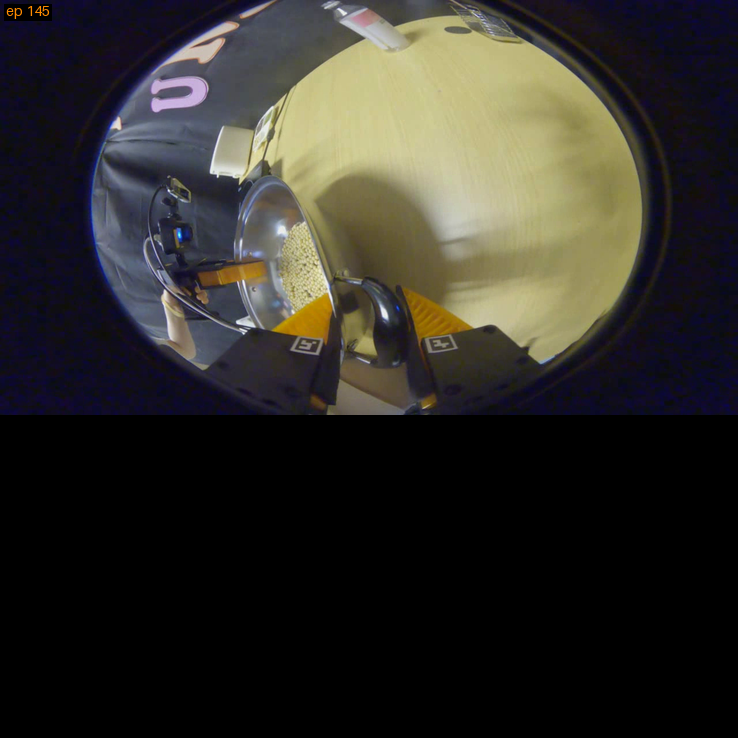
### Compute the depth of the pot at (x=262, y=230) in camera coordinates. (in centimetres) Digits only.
28.1

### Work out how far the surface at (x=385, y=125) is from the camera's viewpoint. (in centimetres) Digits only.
23.5

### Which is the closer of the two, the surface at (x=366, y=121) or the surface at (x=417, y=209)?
surface at (x=417, y=209)

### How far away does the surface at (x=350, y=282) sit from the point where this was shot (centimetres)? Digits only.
11.0

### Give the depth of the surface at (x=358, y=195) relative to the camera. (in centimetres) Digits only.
26.0

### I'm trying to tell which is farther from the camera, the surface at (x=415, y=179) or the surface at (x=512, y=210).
surface at (x=415, y=179)

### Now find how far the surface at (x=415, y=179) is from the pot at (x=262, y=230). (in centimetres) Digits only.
26.4

